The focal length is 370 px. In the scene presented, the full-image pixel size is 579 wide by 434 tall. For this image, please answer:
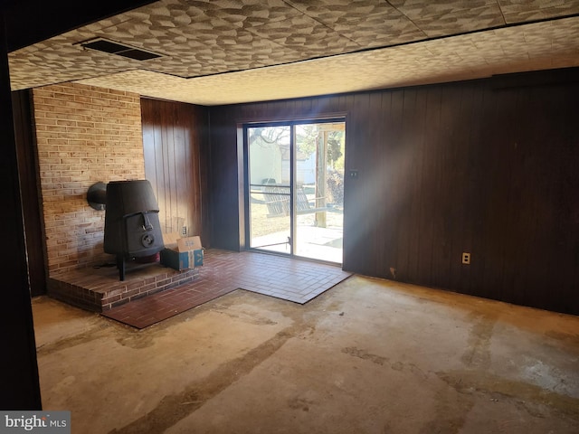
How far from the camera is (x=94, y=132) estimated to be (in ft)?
14.1

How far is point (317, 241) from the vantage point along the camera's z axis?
6316 millimetres

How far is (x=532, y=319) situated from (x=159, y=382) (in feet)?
10.9

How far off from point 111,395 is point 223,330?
105 centimetres

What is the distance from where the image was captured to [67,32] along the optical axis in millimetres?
1849

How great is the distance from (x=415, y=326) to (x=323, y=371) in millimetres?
1141

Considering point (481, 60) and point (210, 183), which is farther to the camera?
point (210, 183)

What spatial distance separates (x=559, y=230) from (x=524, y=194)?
45cm

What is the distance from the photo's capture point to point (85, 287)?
3.71 metres

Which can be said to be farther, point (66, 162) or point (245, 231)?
point (245, 231)

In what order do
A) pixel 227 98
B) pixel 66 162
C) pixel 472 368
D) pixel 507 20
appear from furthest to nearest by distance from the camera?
pixel 227 98 → pixel 66 162 → pixel 472 368 → pixel 507 20

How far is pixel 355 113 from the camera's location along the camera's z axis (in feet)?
15.2

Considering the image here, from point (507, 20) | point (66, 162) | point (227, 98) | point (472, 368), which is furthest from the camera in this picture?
point (227, 98)

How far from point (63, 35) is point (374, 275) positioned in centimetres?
399

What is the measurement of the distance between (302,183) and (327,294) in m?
2.02

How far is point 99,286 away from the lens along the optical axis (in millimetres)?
3732

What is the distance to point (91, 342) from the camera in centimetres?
302

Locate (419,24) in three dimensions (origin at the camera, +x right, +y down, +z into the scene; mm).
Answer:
(651, -964, 1835)

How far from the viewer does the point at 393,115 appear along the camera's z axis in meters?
4.35

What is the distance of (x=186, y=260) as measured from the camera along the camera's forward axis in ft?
14.3

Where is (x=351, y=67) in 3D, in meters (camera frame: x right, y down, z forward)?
(0.55, -1.34, 3.28)

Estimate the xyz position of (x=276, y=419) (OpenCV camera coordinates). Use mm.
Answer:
(-76, 1172, 2121)

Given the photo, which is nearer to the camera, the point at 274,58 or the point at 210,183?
the point at 274,58
